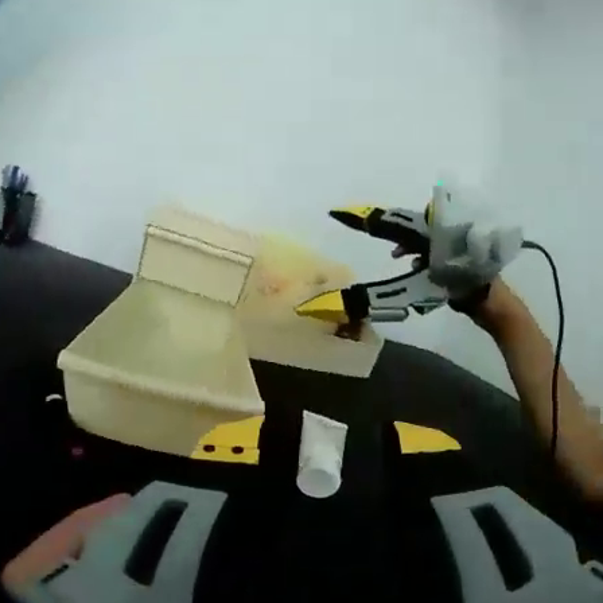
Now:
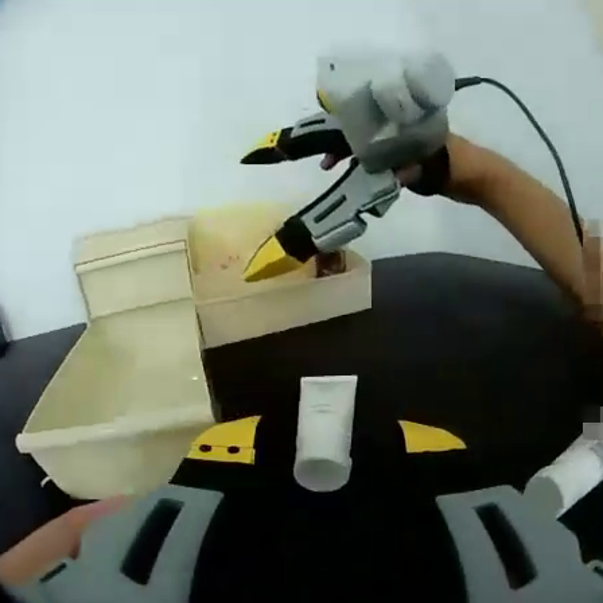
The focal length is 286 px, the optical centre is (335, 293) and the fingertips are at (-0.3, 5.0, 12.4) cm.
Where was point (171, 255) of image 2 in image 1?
[236, 264]
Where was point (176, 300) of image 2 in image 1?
[219, 302]
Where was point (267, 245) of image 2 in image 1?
[330, 295]
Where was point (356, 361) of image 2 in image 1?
[346, 414]
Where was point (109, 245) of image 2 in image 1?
[188, 227]
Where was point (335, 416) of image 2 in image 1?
[334, 444]
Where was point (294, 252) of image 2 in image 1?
[350, 311]
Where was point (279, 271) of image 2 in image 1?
[325, 318]
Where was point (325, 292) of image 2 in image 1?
[337, 350]
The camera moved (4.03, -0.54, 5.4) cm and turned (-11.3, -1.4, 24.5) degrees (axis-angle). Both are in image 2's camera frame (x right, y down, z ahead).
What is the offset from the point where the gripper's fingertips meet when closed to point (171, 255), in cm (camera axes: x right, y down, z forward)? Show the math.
Same point in image 1: (236, 264)
Lens distortion: too large to triangulate
Estimated depth ≈ 24.8 cm
Right of the camera ≈ -16.2 cm
Down from the camera ≈ -3.8 cm
From the fingertips = (right, down, depth) - fingertips = (-16.2, -3.8, 24.8) - (-0.3, 5.0, 12.4) = (-15.9, -8.8, 12.4) cm
If I closed now, would that point be between the fingertips? no
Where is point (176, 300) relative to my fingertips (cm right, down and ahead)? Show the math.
Same point in image 1: (219, 302)
Lens distortion: too large to triangulate
Estimated depth ≈ 26.3 cm
Right of the camera ≈ -16.4 cm
Down from the camera ≈ 0.7 cm
From the fingertips = (right, down, depth) - fingertips = (-16.4, 0.7, 26.3) - (-0.3, 5.0, 12.4) = (-16.1, -4.3, 13.9) cm
If I closed now, would that point be between the fingertips? no
